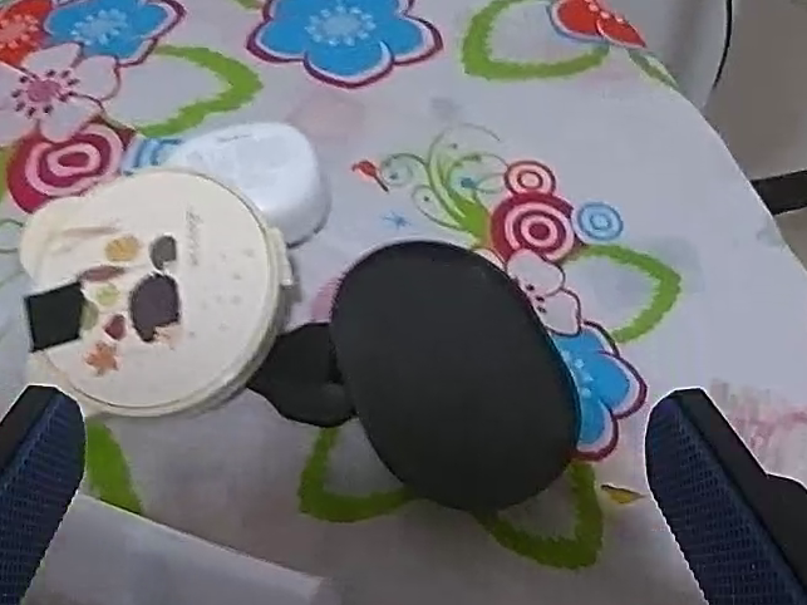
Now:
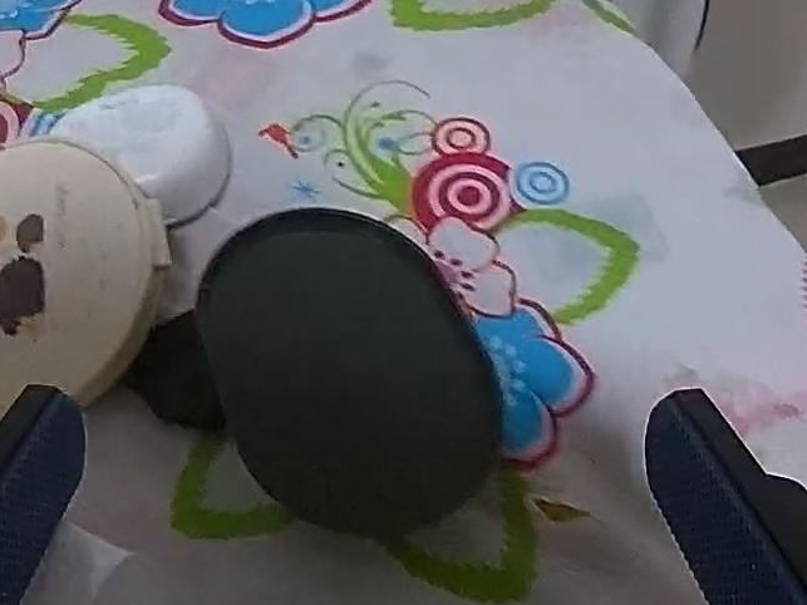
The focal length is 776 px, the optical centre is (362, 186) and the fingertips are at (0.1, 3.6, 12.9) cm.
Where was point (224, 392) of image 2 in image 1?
[353, 394]
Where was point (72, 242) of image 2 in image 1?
[205, 263]
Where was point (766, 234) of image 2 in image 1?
[788, 272]
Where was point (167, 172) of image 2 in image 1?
[283, 203]
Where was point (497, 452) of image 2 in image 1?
[572, 446]
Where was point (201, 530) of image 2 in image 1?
[327, 513]
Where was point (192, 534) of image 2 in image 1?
[320, 516]
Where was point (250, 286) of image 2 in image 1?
[373, 306]
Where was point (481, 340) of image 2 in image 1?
[558, 355]
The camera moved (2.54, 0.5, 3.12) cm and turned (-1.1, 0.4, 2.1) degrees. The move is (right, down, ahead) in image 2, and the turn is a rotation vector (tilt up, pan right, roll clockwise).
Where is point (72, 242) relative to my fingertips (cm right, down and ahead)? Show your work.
Match in image 1: (205, 263)
Lens distortion: too large to triangulate
Depth ≈ 17.3 cm
Right of the camera ≈ -6.8 cm
Down from the camera ≈ 1.3 cm
From the fingertips = (right, down, depth) - fingertips = (-6.8, 1.3, 17.3) - (0.1, 3.6, 12.9) = (-6.9, -2.3, 4.4) cm
Between the fingers? no
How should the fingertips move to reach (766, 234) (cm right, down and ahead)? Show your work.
Match in image 1: (788, 272)
Lens distortion: too large to triangulate
Depth ≈ 18.9 cm
Right of the camera ≈ 10.9 cm
Down from the camera ≈ 1.3 cm
From the fingertips = (right, down, depth) - fingertips = (10.9, 1.3, 18.9) - (0.1, 3.6, 12.9) = (10.8, -2.3, 6.0) cm
Between the fingers? no
